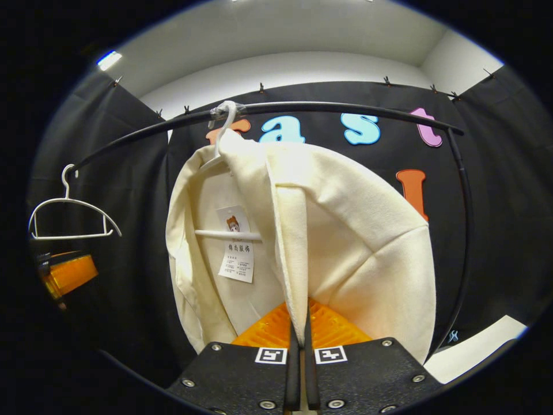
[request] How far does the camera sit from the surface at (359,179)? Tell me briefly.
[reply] Maybe 4.8 inches.
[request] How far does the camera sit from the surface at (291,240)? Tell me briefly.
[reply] Maybe 4.9 inches.
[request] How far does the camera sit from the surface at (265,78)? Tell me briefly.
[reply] Maybe 43.6 inches.
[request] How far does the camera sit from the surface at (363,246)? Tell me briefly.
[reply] Maybe 4.8 inches.
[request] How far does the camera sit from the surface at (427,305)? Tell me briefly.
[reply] Maybe 3.1 inches.
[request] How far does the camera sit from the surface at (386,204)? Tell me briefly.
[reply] Maybe 4.4 inches.
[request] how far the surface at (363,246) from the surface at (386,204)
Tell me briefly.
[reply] Close to 1.5 inches.
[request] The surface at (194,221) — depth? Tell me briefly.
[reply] Its depth is about 10.8 inches.
